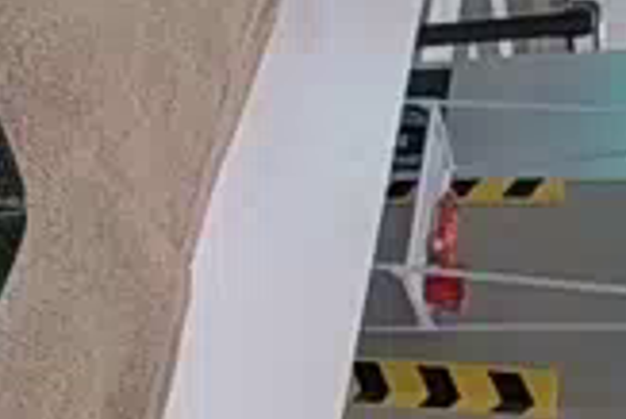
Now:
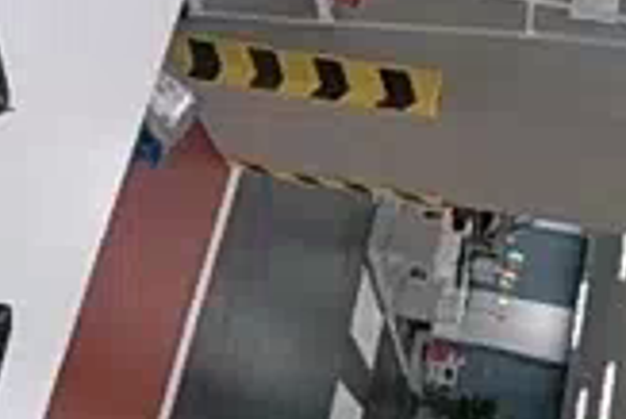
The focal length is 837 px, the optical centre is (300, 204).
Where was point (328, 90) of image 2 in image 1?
[438, 398]
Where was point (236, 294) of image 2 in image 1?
out of view
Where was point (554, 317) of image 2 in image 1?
out of view
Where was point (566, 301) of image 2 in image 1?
out of view
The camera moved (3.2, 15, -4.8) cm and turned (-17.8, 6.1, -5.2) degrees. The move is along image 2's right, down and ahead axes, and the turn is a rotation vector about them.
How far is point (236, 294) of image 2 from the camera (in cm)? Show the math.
Match in image 1: out of view, so can't triangulate
Estimated depth ≈ 363.3 cm
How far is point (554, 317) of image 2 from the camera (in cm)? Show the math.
Match in image 1: out of view, so can't triangulate
Estimated depth ≈ 1441.0 cm
